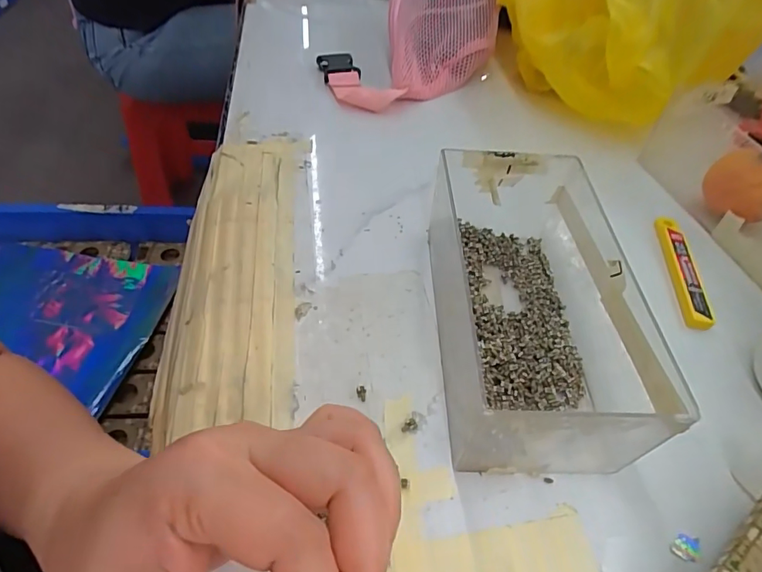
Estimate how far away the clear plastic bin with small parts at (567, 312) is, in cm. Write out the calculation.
Opposite edges: (563, 155), (563, 472)
True span ≈ 18.0 cm
Apparent span = 472 - 155 = 317 px
Focal length ≈ 470 px
Depth = focal length · true span / apparent span = 470 · 18.0 / 317 = 26.7 cm
